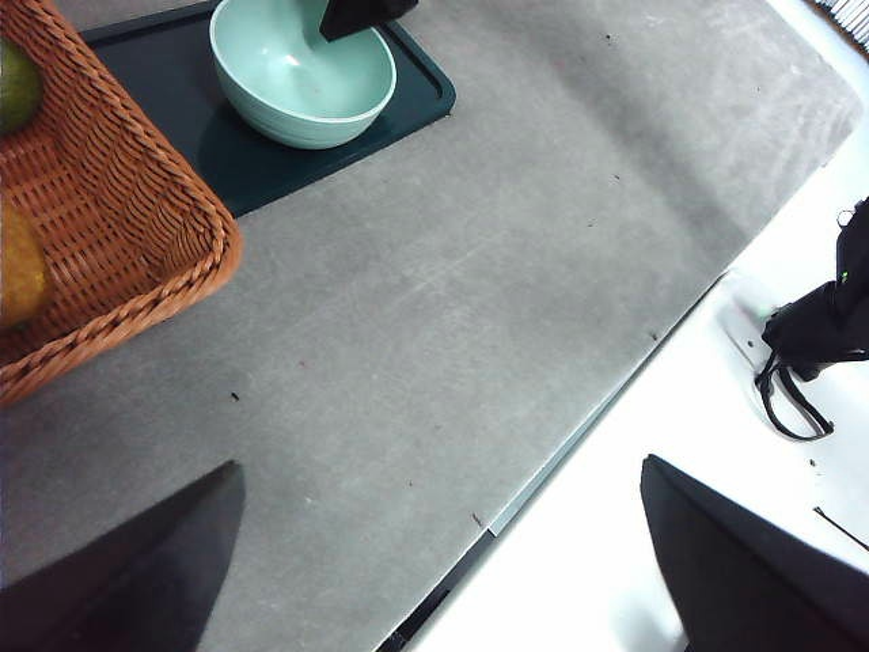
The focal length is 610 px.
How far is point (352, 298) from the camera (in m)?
0.405
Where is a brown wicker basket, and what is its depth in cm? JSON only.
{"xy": [140, 241], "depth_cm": 35.1}
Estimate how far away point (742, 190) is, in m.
0.630
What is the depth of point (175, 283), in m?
0.299
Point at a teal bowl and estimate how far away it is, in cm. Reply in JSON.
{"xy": [308, 91], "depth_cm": 46.2}
